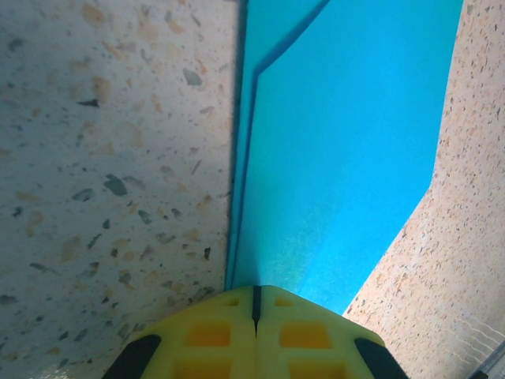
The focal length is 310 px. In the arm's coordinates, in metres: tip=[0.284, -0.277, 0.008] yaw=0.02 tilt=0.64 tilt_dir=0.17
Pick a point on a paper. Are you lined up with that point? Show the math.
Paper: pixel (339, 158)
Spot straight below the gripper: (252, 298)
Error right in the image ≈ 0.032 m
Error up in the image ≈ 0.039 m
Image right, in the arm's axes = (cos(yaw), sin(yaw)) = (cos(0.02), sin(0.02)) = (1.000, 0.020)
Image up, in the arm's axes = (-sin(yaw), cos(yaw)) = (-0.020, 1.000)
Move = error right × image right + error up × image up = 0.032 × (1.000, 0.020) + 0.039 × (-0.020, 1.000) = (0.031, 0.040) m
New position = tip + move = (0.284, -0.277) + (0.031, 0.040) = (0.315, -0.237) m
Length of the move = √(0.031² + 0.040²) = 0.051 m
Lined up (within 0.02 m)? 0.051 ≥ 0.02, so no
